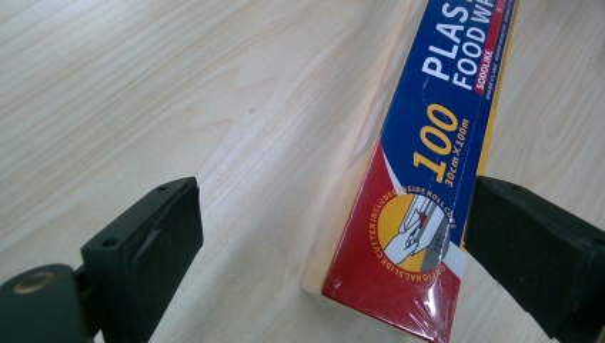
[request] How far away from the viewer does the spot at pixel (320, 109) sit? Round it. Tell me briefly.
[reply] Depth: 0.19 metres.
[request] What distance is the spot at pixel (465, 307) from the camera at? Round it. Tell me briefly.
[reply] I'd say 0.17 metres.
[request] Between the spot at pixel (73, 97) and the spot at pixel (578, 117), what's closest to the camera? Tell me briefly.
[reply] Going with the spot at pixel (73, 97).
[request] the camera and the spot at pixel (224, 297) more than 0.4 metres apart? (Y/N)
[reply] N
